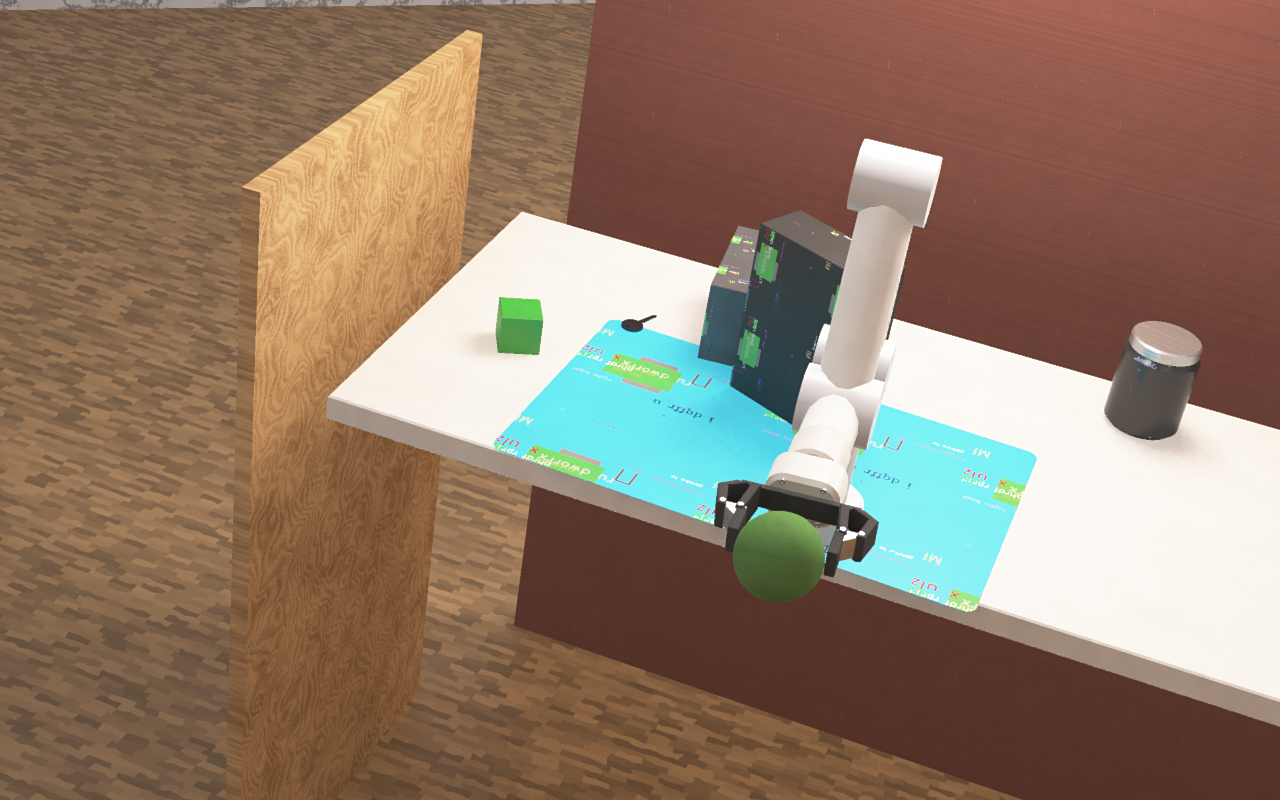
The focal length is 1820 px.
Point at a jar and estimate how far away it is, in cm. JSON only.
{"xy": [1153, 380], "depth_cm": 195.3}
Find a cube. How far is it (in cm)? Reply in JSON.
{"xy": [519, 326], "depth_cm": 194.6}
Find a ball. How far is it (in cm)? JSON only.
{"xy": [778, 556], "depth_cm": 139.1}
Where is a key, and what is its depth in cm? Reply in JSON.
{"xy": [635, 324], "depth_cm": 204.9}
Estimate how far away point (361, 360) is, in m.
2.116
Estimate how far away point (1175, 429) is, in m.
1.997
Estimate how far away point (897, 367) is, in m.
2.056
